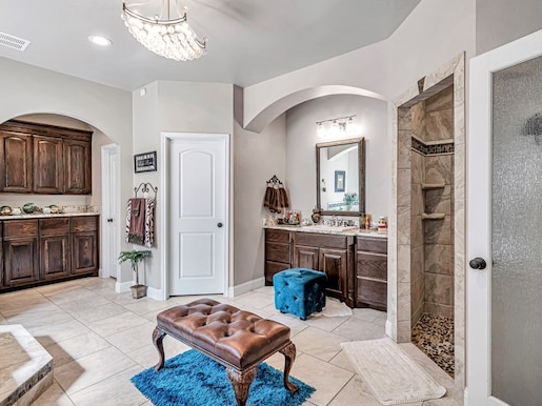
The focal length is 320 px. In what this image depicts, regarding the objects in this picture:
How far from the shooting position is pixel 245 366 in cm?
182

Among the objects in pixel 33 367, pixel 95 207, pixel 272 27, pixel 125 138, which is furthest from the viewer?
pixel 95 207

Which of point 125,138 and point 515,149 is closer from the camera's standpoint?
point 515,149

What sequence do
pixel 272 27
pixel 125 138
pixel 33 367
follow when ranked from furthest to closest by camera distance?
pixel 125 138
pixel 272 27
pixel 33 367

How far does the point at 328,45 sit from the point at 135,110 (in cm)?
277

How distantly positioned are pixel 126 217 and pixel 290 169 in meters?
2.42

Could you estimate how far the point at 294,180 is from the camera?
16.2 ft

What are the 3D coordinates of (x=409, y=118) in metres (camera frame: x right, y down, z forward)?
(1.24, -0.75, 2.80)

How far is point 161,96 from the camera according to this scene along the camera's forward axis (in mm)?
4020

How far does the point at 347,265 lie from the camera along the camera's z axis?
147 inches

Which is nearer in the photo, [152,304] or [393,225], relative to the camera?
[393,225]

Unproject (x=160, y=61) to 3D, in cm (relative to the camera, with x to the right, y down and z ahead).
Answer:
(-119, -153, 350)

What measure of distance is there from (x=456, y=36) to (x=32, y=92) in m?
4.15

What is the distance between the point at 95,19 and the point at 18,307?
3285 millimetres

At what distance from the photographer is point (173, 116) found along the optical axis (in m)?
4.03

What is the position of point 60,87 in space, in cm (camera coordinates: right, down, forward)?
(-246, -135, 384)

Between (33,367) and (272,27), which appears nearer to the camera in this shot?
(33,367)

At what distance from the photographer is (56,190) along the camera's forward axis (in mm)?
4924

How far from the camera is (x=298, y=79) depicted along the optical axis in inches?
143

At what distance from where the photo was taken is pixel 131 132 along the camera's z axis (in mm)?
4465

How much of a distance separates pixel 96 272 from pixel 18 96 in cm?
282

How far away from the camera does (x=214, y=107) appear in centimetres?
409

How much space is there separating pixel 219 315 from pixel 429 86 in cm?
222
